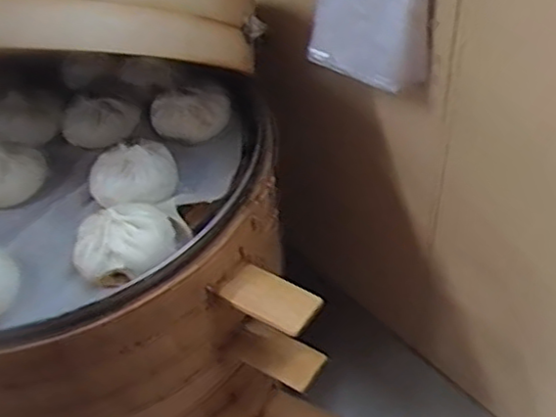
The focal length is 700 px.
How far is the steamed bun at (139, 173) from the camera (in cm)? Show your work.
Edge pixels: (88, 175), (179, 175)
Real size ≈ 8.9 cm
Apparent size = 179 - 88 = 91 px
Distance = focal length * real size / apparent size = 700 * 8.9 / 91 = 68.5 cm
